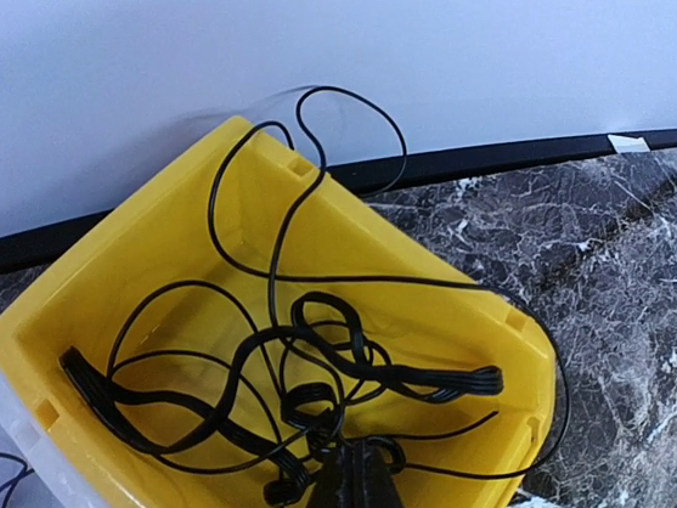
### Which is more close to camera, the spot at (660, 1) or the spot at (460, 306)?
spot at (460, 306)

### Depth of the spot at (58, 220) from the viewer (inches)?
8.3

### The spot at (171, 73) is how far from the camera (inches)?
6.3

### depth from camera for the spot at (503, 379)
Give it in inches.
5.4

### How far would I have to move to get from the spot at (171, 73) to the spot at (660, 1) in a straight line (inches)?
12.4

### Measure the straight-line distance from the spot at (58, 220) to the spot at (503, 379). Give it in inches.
9.7

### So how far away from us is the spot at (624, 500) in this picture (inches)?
6.8

